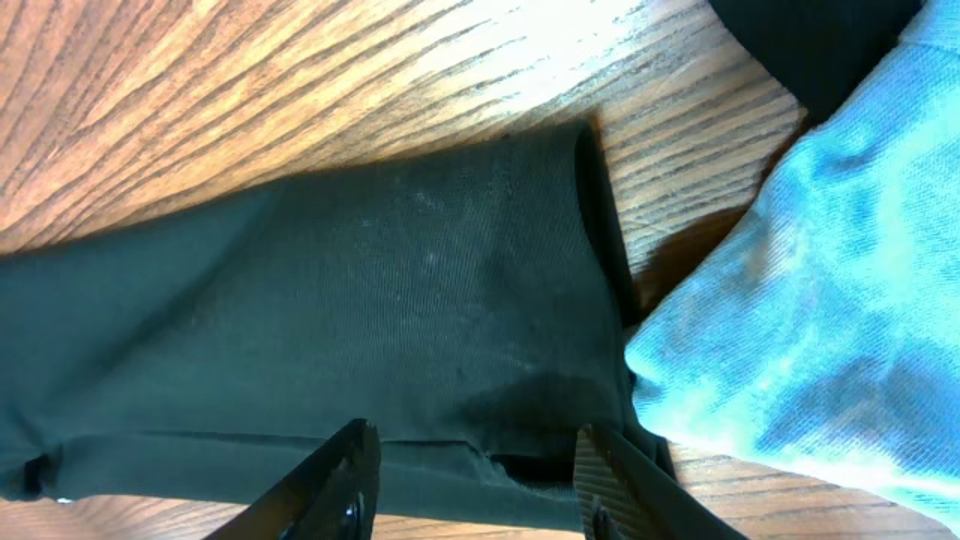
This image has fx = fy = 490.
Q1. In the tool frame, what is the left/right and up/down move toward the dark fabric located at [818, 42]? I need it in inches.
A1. right 2.6, up 2.8

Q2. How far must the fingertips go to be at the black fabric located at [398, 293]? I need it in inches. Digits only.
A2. 3.1

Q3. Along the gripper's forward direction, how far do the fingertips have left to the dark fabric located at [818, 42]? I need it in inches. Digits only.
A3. 1.2

